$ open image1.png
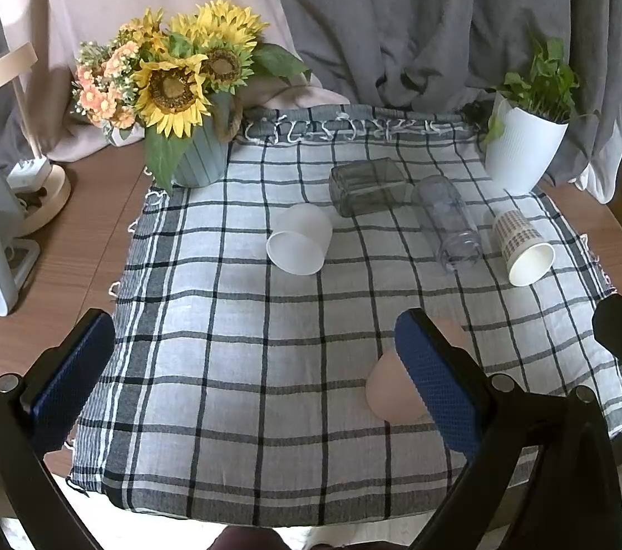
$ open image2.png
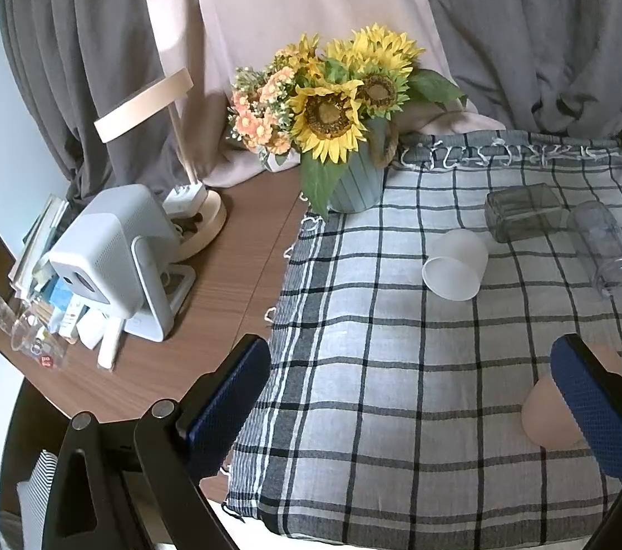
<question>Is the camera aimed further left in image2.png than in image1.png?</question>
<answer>Yes.</answer>
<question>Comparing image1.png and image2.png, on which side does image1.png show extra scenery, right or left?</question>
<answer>Right.</answer>
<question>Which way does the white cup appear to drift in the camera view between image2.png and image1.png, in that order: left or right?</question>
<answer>Left.</answer>
